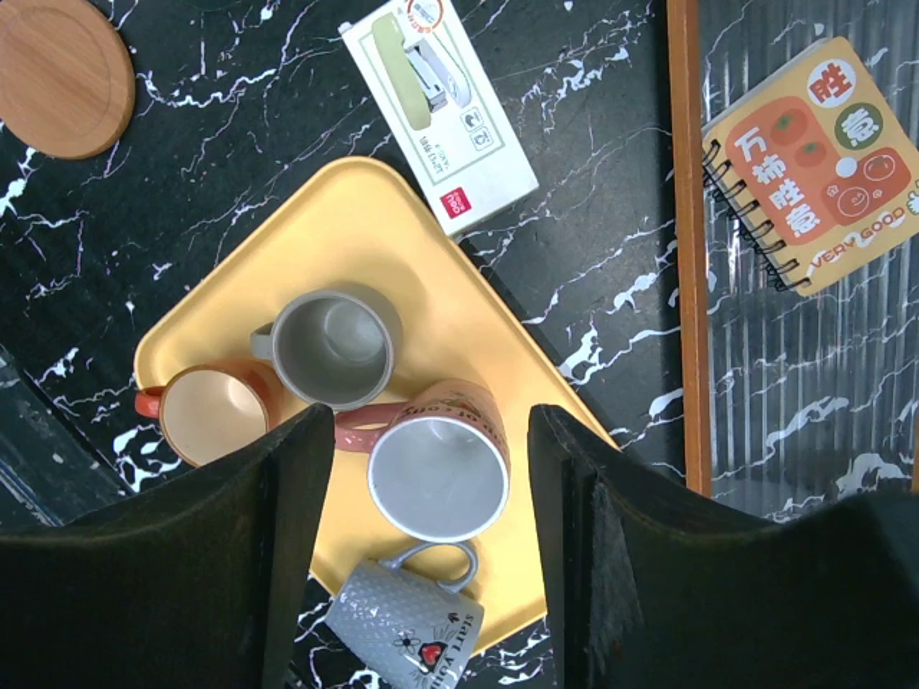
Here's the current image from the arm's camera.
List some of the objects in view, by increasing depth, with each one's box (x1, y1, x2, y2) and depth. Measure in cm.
1. white stapler box: [339, 0, 538, 238]; 27.1 cm
2. orange spiral notebook: [704, 37, 919, 296]; 28.2 cm
3. pink mug: [335, 380, 510, 543]; 31.7 cm
4. round wooden coaster: [0, 0, 135, 159]; 31.9 cm
5. yellow tray: [135, 158, 607, 652]; 32.6 cm
6. gray mug: [325, 541, 484, 689]; 33.6 cm
7. orange mug: [135, 359, 284, 467]; 33.9 cm
8. gray mug: [250, 284, 402, 411]; 34.1 cm

